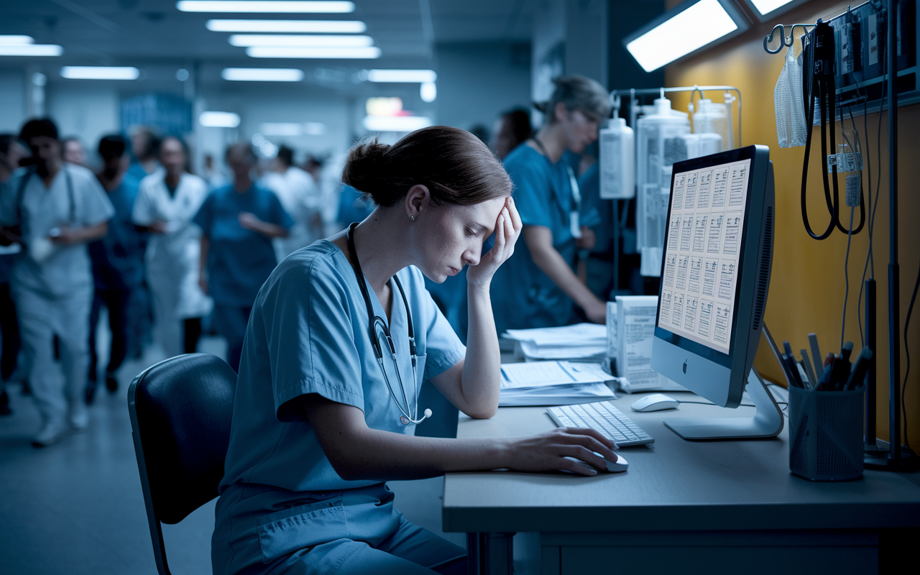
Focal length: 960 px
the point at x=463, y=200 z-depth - 1.49 m
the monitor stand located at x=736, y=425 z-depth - 1.53 m
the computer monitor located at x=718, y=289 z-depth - 1.44 m
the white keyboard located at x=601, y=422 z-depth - 1.54 m
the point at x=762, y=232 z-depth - 1.38 m
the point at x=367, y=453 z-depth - 1.34 m
